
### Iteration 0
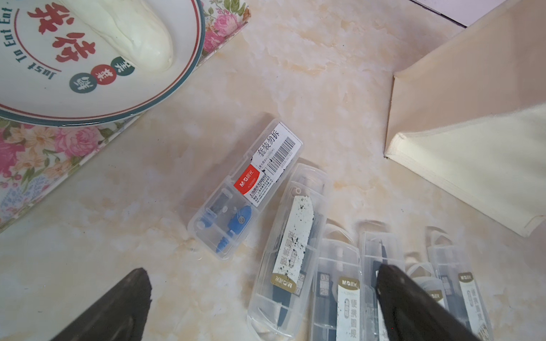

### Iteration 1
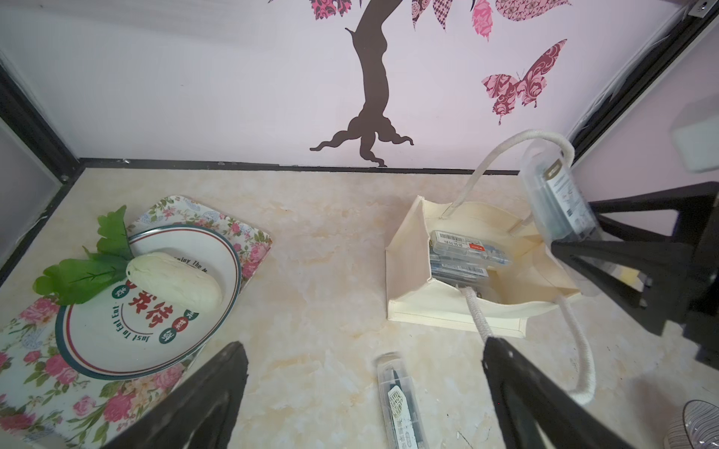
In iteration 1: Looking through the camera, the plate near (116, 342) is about 0.305m away.
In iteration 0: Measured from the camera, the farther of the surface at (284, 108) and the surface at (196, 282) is the surface at (284, 108).
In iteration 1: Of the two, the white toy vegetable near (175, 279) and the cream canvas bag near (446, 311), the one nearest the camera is the white toy vegetable.
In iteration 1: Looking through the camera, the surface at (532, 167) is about 0.213m away.
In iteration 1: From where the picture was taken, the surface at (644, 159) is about 0.598m away.
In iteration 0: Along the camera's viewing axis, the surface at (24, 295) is 0.152m out.
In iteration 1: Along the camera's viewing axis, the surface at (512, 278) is 0.397m out.
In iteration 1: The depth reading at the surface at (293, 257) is 0.428m.
